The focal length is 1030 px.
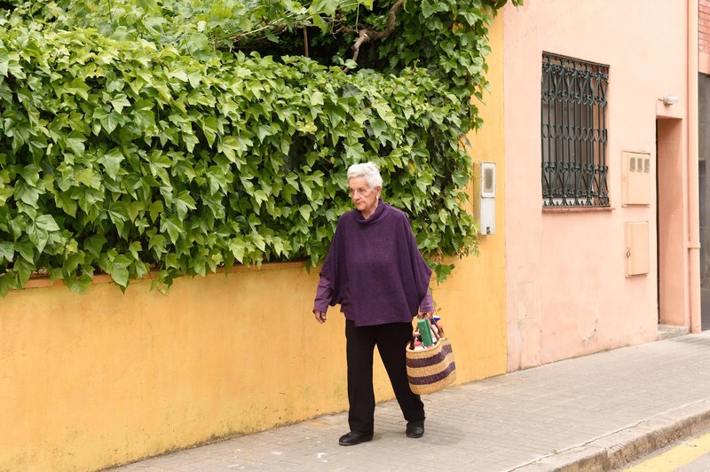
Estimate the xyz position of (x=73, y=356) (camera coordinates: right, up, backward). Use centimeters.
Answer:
(-160, -68, -583)

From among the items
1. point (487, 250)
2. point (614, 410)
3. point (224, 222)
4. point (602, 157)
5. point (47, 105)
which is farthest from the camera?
point (602, 157)

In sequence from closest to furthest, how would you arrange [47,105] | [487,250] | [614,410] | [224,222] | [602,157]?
[47,105]
[224,222]
[614,410]
[487,250]
[602,157]

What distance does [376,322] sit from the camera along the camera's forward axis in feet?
21.1

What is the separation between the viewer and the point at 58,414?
18.8 ft

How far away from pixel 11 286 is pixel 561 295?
20.9 ft

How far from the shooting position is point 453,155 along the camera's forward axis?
853cm

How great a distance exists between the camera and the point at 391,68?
888cm

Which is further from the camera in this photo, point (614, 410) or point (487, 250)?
point (487, 250)

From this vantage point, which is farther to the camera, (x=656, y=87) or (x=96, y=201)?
(x=656, y=87)

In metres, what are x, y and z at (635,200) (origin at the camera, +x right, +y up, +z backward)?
(3.22, 0.40, -11.79)

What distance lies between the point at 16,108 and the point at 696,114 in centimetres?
974

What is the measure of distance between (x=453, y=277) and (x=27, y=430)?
4.32 meters

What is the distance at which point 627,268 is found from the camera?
1161 centimetres

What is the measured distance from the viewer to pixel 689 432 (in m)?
7.54

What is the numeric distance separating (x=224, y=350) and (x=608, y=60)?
6.46 m

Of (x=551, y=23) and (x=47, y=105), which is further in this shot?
(x=551, y=23)

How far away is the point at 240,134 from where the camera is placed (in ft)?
21.6

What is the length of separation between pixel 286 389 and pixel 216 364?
0.72 meters

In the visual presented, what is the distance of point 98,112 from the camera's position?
5.72 meters

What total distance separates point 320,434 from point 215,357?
916 millimetres

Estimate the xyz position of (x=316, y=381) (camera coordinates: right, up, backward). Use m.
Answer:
(-0.28, -1.07, -7.54)

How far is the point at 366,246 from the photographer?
6.49m
